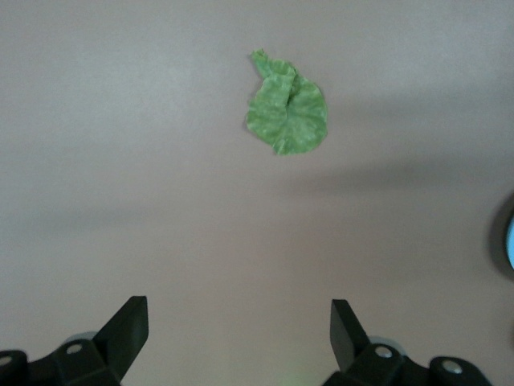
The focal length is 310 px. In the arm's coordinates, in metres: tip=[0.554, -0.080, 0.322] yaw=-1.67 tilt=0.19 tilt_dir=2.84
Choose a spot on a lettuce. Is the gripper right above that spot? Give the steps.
Lettuce: at (287, 112)
Spot straight below the gripper: (260, 179)
Offset right in the image ~ 0.039 m
Offset up in the image ~ 0.096 m
Image right, in the arm's axes = (cos(yaw), sin(yaw)) = (cos(-1.67), sin(-1.67)) = (-0.099, -0.995)
Image up, in the arm's axes = (-sin(yaw), cos(yaw)) = (0.995, -0.099)
Move = offset right * image right + offset up * image up = 0.039 * (-0.099, -0.995) + 0.096 * (0.995, -0.099) = (0.092, -0.048) m
Goal = tip + move = (0.554, -0.080) + (0.092, -0.048) = (0.646, -0.128) m
Length of the move = sqrt(0.092**2 + (-0.048)**2) = 0.104 m
Lined up (within 0.02 m)? 0.104 >= 0.02, so no
